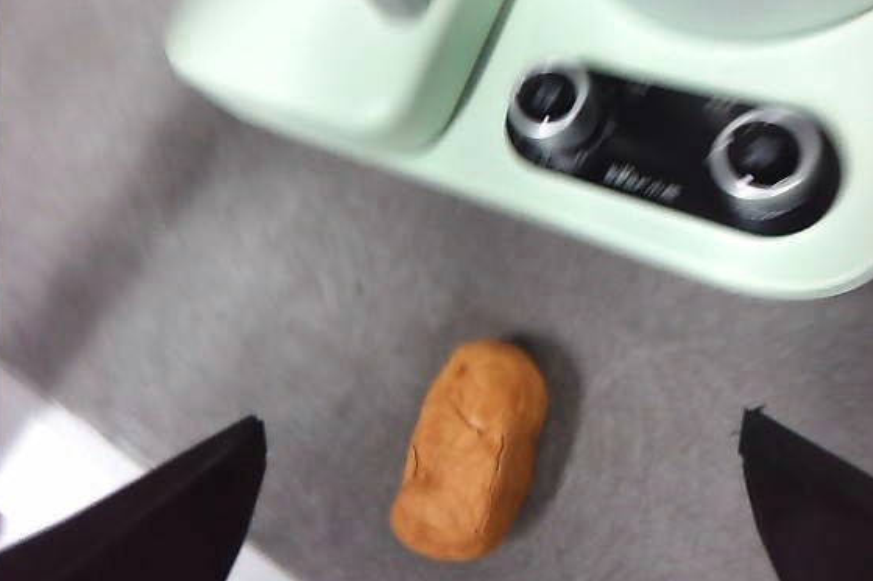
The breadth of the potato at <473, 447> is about 6 cm.
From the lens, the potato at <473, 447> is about 28 cm away.
